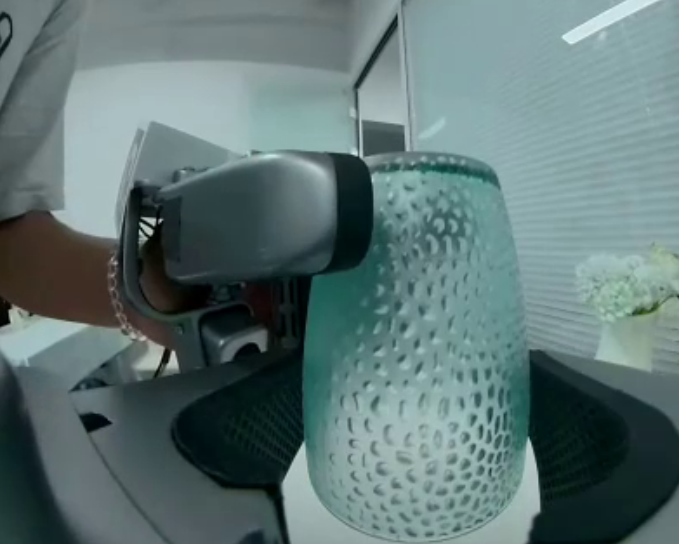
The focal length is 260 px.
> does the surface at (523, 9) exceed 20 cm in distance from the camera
yes
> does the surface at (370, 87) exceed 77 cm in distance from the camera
yes
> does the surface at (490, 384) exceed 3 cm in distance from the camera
yes
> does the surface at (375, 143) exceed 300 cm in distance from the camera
no
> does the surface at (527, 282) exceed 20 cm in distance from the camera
yes
